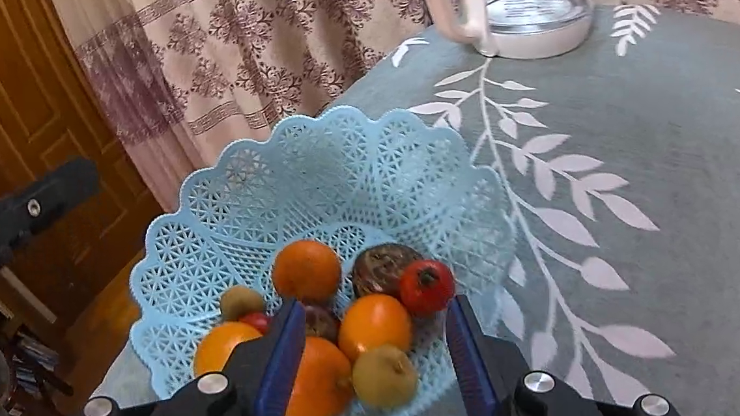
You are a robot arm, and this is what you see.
Would making a life-size cutout of the red tomato at (428, 284) as large as the kettle really is require scaling it up?
yes
If the kettle were tagged 'small' and the red tomato at (428, 284) tagged 'large', would the tags be wrong?
yes
With fake shallow focus locked on the nearest part of the scene, which of the red tomato at (428, 284) or the kettle would look crisper?
the red tomato
Suppose the lens faces north horizontally: is the kettle more to the east or west of the image centre?
east
If a lamp at the camera lit two equally pale objects, which would get less light, the kettle or the red tomato at (428, 284)?
the kettle
